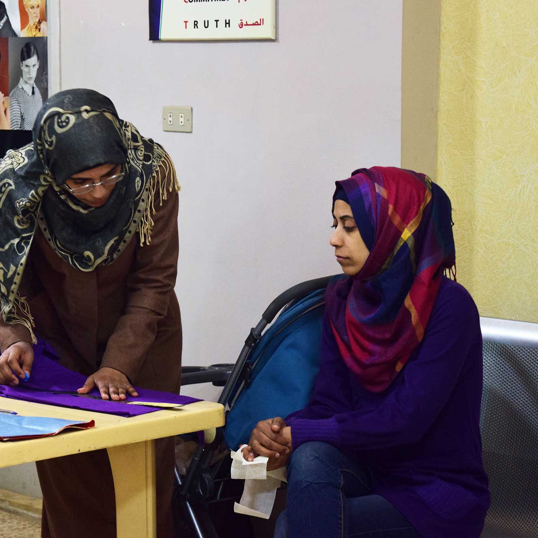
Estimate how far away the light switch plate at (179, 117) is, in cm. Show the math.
Opposite edges: (162, 119), (192, 119)
Physical size ≈ 8.1 cm
Size in the image = 192 - 162 = 30 px
Focal length ≈ 1940 px
Distance from the camera = focal length × physical size / size in the image = 1940 × 8.1 / 30 = 523.8 cm
